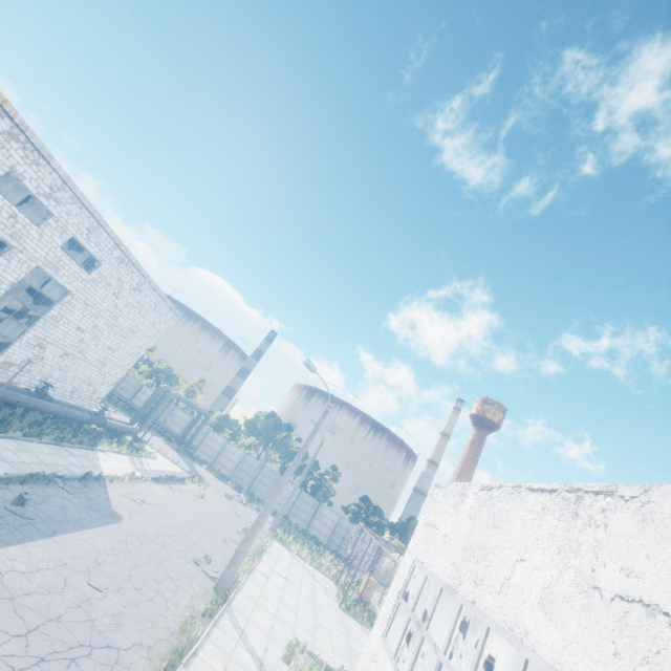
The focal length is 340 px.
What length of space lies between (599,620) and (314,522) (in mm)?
41984

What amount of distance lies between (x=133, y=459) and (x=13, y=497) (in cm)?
1424

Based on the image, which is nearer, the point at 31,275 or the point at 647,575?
the point at 647,575

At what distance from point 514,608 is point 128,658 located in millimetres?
8771

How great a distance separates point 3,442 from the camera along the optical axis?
1427 centimetres

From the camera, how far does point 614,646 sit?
4211 mm

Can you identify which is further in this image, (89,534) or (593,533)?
(89,534)

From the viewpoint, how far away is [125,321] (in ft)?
87.8

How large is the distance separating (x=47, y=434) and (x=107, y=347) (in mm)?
9804

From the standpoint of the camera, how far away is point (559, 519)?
6.23 metres

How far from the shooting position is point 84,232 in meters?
20.2

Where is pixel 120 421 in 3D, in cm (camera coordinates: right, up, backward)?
(-1739, -698, -2708)

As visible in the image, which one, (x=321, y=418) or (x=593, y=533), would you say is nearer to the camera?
(x=593, y=533)

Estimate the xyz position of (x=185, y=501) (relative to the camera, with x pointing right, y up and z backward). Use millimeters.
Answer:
(-10055, -11106, -22422)

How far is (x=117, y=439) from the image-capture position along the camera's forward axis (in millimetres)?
25109

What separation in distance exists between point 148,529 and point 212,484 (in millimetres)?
19633

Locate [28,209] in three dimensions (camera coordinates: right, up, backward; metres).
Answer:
(-22.62, 9.32, -24.75)

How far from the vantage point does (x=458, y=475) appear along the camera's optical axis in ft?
247

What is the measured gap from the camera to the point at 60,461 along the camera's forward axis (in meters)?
16.0

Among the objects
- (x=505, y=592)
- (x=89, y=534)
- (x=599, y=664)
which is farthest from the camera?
(x=89, y=534)

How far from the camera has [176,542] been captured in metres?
15.6

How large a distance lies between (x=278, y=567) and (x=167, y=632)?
44.5 ft

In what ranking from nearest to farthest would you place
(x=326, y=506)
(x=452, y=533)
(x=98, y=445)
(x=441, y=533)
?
(x=452, y=533)
(x=441, y=533)
(x=98, y=445)
(x=326, y=506)
